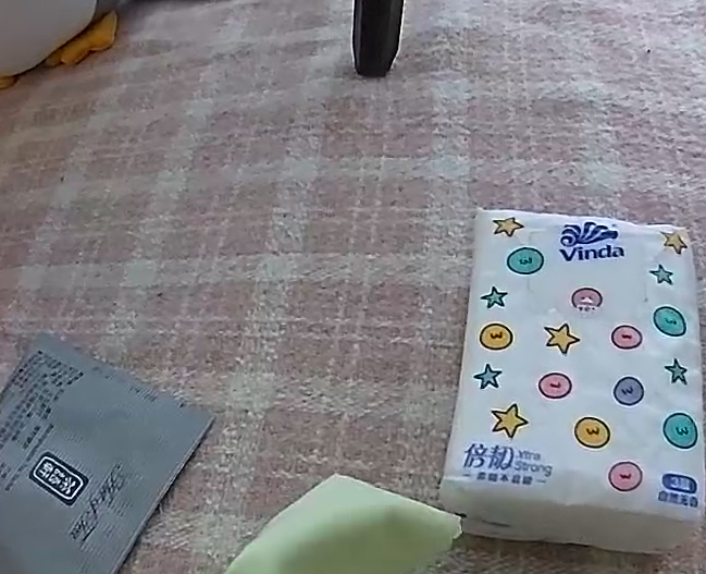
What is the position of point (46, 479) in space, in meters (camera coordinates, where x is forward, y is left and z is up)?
(0.170, 0.087, -0.051)

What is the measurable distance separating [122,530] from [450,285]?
0.110 metres

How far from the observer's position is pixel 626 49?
23.2 cm

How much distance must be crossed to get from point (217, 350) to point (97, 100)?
0.159 metres

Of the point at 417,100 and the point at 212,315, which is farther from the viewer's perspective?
the point at 417,100

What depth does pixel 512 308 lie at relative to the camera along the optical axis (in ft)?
0.472

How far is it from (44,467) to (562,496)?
0.459 feet

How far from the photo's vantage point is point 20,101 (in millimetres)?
305

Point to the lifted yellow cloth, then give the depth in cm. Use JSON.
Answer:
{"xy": [318, 566], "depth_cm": 11.1}

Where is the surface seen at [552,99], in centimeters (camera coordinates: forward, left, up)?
(22.0, -6.8, 6.8)

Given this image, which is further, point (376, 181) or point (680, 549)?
point (376, 181)

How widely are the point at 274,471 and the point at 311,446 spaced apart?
11 millimetres

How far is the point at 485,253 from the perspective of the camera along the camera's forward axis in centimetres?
15.5

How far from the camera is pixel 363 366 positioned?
175 millimetres

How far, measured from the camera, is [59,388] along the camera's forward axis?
188 millimetres

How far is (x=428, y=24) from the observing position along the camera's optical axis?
25.8 centimetres

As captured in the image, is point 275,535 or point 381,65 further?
point 381,65

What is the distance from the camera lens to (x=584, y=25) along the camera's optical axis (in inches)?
9.58
